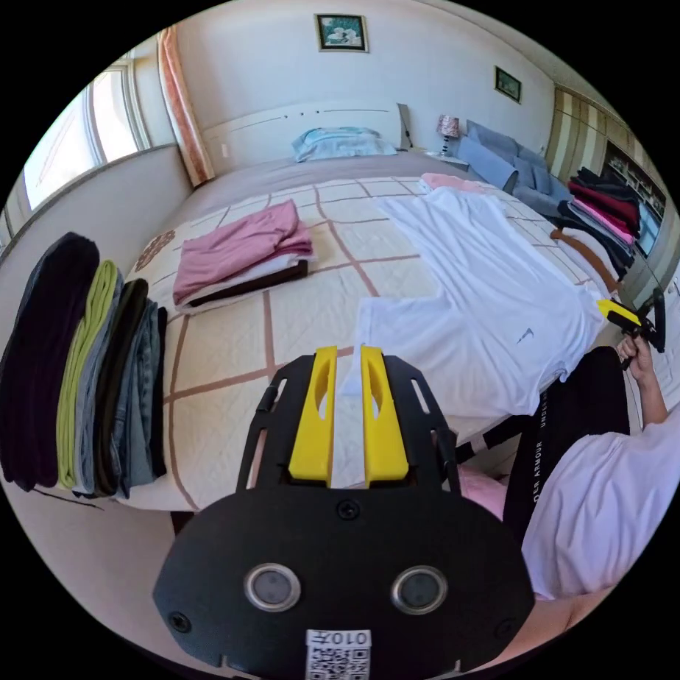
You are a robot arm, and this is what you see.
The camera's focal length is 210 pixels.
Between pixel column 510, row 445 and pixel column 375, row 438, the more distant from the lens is pixel column 510, row 445.
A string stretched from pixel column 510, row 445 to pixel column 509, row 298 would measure 775 mm.
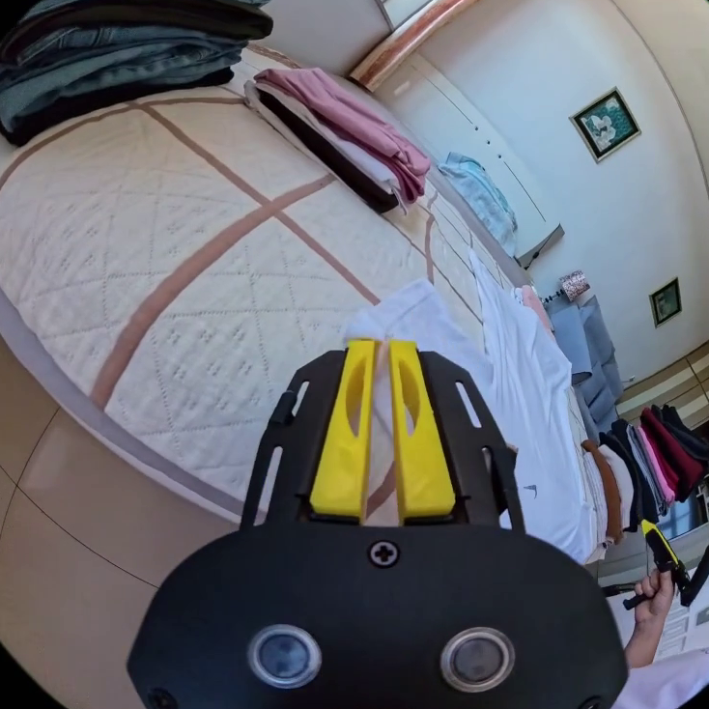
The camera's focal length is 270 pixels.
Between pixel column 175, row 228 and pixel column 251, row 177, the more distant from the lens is pixel column 251, row 177.
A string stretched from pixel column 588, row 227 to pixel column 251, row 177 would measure 3319 mm.
